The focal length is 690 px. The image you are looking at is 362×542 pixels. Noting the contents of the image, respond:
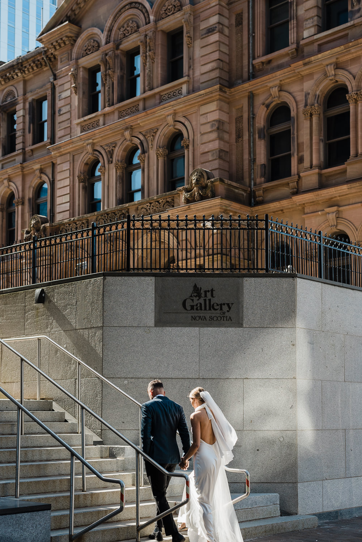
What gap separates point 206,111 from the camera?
2436 centimetres

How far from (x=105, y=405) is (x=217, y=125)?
47.1 feet

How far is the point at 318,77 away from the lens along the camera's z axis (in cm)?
2192

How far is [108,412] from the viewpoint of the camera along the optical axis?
11805 millimetres

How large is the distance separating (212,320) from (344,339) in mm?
2757

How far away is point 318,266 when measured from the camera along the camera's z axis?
12961 millimetres

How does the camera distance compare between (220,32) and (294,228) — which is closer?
(294,228)

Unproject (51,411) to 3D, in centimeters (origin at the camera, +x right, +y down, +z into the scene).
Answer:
(-228, 247, 1209)

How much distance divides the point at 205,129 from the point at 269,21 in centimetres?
442

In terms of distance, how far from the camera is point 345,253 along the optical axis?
14602mm

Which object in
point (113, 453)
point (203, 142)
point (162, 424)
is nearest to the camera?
point (162, 424)

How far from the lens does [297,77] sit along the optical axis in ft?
74.3

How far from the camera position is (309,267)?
14.7 metres

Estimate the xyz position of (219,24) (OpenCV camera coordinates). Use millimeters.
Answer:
(1362, -8766, 24438)

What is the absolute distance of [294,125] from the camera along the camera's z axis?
74.0ft

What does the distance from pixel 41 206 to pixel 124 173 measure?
7.00 metres

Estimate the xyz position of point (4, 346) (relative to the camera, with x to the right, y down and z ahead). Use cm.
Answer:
(-365, 157, 1423)

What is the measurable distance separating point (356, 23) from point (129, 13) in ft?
34.9

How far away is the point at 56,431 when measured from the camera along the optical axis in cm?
1135

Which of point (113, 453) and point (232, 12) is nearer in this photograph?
point (113, 453)

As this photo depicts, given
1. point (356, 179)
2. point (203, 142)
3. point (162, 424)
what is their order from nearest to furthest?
point (162, 424) → point (356, 179) → point (203, 142)

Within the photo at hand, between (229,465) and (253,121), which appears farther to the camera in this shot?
(253,121)

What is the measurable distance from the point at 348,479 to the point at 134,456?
4.11 m
